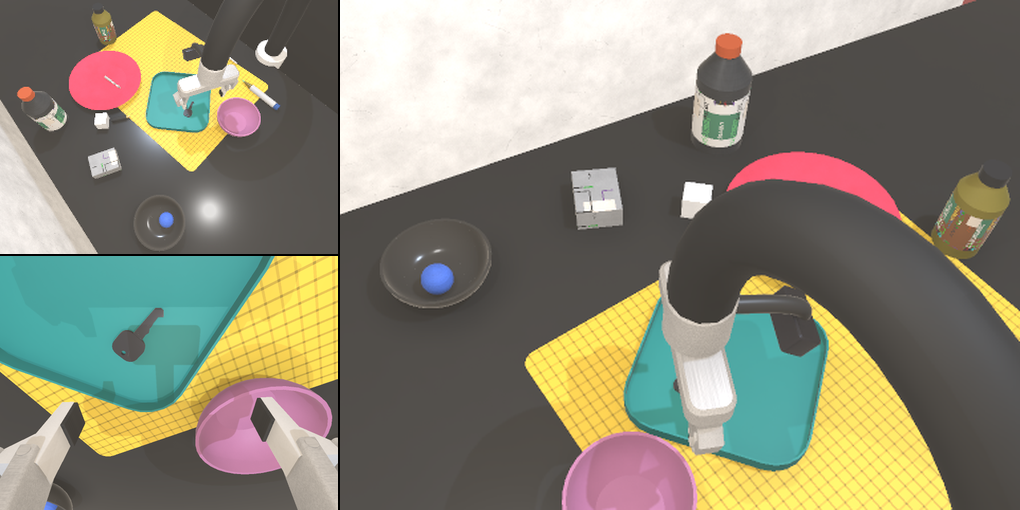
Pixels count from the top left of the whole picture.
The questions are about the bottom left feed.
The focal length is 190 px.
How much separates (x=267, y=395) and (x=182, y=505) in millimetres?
255

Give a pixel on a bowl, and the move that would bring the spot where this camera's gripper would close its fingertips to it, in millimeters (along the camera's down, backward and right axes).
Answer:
[236, 429], offset (36, -103, 75)

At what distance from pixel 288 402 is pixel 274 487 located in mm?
186

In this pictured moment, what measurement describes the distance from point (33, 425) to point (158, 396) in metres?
0.149

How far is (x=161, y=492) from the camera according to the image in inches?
11.63

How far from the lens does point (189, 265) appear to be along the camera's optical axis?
119 millimetres

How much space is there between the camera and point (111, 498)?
30.7cm

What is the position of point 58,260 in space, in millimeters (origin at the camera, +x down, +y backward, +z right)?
(-78, -118, -70)

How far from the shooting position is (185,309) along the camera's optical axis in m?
0.135

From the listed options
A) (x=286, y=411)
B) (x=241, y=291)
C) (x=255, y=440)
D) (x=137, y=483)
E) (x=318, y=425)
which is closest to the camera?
(x=241, y=291)

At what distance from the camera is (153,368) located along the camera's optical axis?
16.2 centimetres

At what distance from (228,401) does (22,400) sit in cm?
19.9

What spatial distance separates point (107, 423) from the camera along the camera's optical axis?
206mm

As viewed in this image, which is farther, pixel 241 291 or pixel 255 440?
pixel 255 440

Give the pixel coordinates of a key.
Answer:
(135, 338)

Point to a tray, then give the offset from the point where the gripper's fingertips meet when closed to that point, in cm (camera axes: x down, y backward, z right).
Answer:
[109,299], offset (-7.4, -2.9, -4.1)

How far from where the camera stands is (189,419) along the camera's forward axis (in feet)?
0.662

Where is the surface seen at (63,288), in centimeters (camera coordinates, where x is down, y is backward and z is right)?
(-6.4, -12.7, -7.2)

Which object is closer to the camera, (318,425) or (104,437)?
(318,425)

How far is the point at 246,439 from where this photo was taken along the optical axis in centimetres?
20.4
